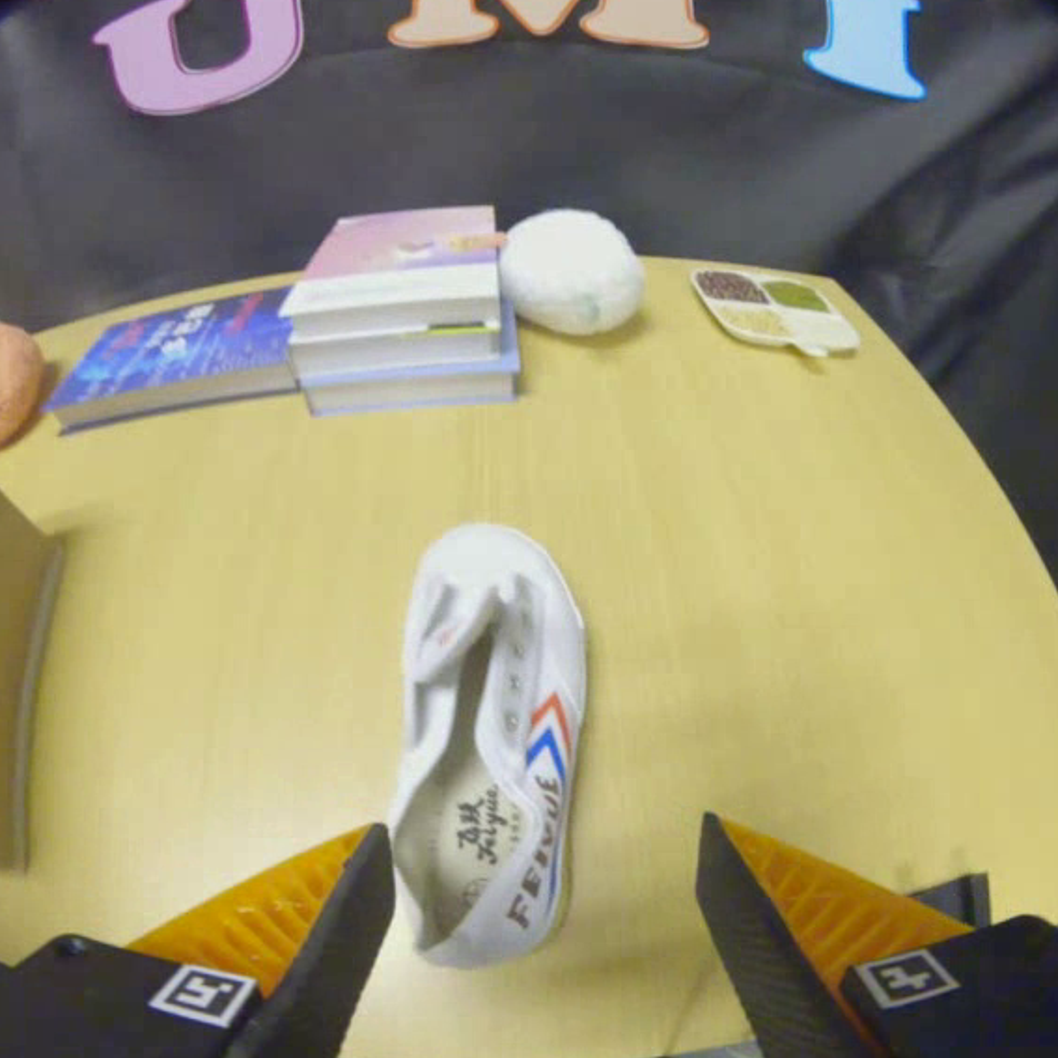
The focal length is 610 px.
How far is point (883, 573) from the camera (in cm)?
36.5
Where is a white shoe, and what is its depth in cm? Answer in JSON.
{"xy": [487, 745], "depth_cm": 23.7}
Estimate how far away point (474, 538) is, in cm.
30.8
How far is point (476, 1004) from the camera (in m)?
0.23
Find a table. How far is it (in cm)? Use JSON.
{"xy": [829, 622], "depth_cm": 34.3}
